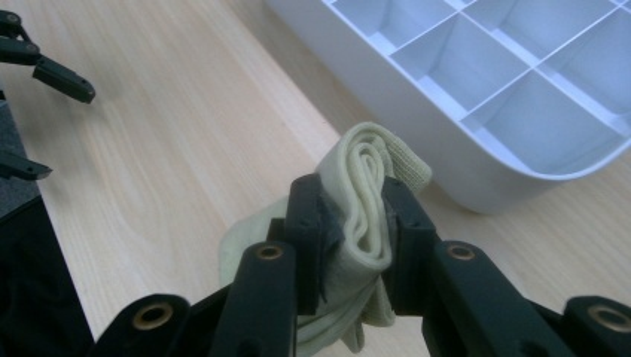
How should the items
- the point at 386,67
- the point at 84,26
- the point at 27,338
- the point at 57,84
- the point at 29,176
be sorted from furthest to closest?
the point at 84,26
the point at 27,338
the point at 57,84
the point at 29,176
the point at 386,67

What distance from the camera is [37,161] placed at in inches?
10.53

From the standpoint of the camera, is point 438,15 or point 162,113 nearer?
point 438,15

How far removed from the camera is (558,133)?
20.0 centimetres

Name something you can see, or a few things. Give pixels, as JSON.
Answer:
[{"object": "pale yellow-green folded cloth", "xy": [365, 185]}]

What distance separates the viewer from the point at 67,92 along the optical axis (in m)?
0.261

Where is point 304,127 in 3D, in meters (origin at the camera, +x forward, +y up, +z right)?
(0.260, 0.041, -0.008)

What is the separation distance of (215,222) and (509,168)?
0.624 feet

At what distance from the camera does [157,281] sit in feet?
0.740

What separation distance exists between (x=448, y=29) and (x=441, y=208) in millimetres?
126

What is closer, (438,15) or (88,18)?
(438,15)

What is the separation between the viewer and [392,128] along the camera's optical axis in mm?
239

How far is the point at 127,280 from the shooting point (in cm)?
22.8

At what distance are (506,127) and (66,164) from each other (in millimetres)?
344

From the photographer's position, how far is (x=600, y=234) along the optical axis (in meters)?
0.215

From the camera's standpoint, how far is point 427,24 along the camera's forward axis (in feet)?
0.803

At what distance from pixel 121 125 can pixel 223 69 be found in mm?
100

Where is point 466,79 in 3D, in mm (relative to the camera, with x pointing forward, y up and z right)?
(244, 75, 115)
